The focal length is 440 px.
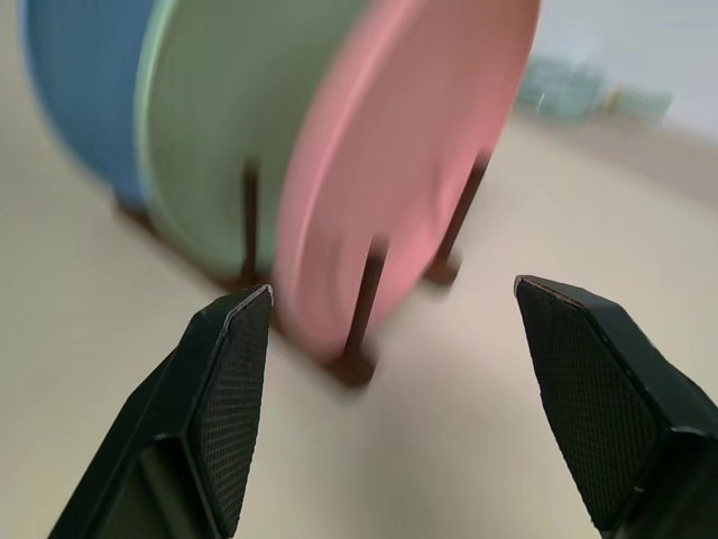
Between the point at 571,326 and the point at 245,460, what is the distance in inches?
2.43

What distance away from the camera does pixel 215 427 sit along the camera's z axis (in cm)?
6.4

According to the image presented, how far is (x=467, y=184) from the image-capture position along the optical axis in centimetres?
26.1

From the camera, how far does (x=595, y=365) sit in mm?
70

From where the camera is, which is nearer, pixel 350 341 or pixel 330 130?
pixel 330 130

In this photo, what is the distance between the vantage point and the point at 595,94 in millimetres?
531

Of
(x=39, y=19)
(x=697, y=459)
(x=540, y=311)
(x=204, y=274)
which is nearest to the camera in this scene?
(x=697, y=459)

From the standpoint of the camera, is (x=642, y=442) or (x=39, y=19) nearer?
(x=642, y=442)

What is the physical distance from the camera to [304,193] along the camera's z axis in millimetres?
118

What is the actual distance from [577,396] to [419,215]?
0.175 metres

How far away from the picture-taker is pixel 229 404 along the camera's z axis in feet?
0.230

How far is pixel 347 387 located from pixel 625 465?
179 millimetres

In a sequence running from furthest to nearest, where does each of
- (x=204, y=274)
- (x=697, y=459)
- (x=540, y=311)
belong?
(x=204, y=274) → (x=540, y=311) → (x=697, y=459)

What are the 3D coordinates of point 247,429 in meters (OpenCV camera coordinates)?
(-0.019, 0.029, 0.080)

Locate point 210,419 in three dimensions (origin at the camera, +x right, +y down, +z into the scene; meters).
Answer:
(-0.020, 0.021, 0.062)

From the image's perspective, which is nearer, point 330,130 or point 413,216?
point 330,130

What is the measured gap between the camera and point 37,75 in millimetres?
204

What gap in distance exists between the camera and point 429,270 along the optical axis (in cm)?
28.7

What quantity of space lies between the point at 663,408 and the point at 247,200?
176 millimetres

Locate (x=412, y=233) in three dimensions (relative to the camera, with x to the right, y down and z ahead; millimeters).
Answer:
(32, -20, 242)

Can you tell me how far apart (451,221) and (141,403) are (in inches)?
9.15

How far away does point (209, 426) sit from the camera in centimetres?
6.2
